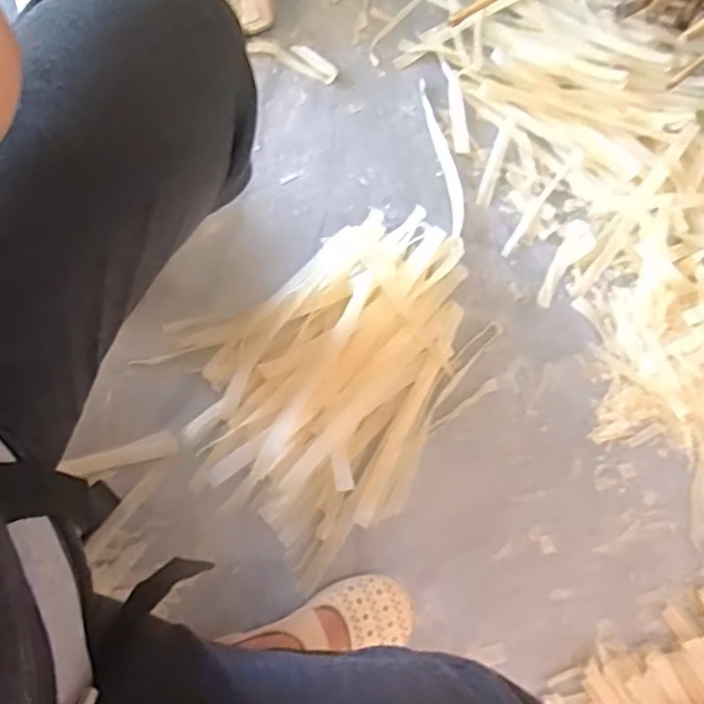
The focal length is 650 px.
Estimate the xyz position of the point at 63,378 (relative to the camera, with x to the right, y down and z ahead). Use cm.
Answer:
(-19.0, 1.8, 40.7)

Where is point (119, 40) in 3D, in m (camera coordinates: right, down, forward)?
(-0.121, -0.164, 0.311)

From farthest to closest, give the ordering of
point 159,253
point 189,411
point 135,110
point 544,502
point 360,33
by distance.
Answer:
point 360,33
point 544,502
point 189,411
point 159,253
point 135,110

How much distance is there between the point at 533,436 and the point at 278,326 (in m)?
0.33

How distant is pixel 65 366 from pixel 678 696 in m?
0.70

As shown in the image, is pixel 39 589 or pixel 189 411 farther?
pixel 189 411

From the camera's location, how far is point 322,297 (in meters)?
0.78

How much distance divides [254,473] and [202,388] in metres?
0.13

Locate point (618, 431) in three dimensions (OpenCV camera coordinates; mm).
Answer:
(303, 87, 866)

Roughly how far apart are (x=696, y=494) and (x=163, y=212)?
0.74m

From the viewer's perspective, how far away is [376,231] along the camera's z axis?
2.674 ft

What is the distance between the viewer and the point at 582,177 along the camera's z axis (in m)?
0.93

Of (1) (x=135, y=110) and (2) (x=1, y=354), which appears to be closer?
(1) (x=135, y=110)

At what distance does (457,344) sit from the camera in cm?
83.1

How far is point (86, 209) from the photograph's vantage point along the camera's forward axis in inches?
13.28

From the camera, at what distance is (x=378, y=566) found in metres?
0.75

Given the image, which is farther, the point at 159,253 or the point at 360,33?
the point at 360,33

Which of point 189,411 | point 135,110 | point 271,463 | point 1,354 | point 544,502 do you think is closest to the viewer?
point 135,110

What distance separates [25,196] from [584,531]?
0.72 meters

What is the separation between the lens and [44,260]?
1.125 feet

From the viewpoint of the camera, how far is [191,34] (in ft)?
1.05

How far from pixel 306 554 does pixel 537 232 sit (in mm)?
503

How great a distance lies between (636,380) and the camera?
34.86 inches
